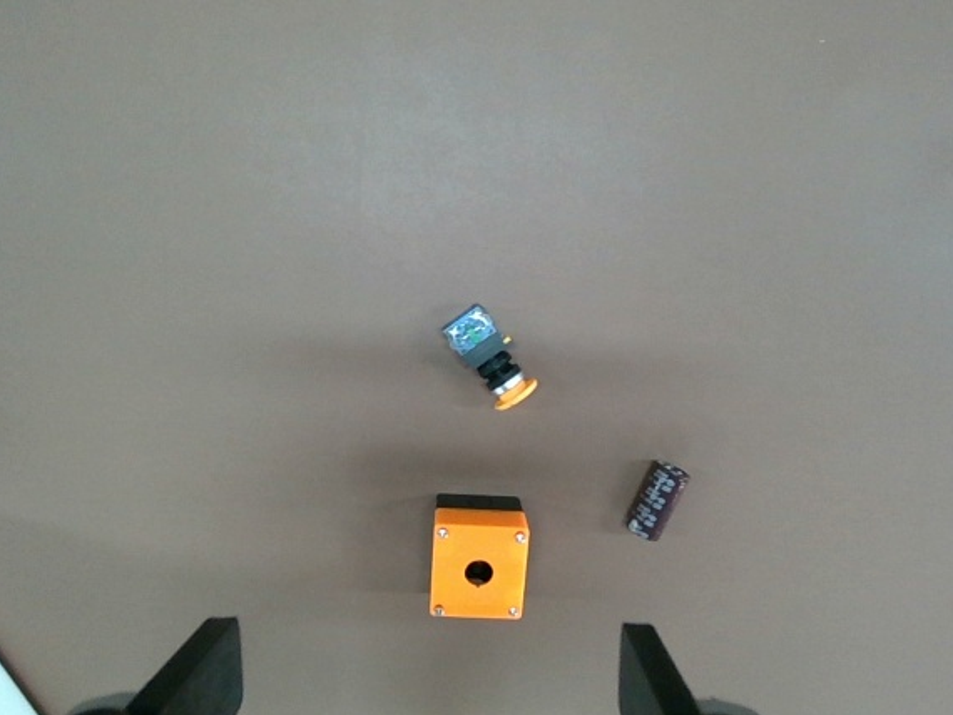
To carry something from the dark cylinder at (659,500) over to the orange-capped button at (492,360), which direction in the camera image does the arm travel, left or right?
Left.
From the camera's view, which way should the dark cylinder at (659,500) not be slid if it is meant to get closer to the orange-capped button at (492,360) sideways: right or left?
Right.
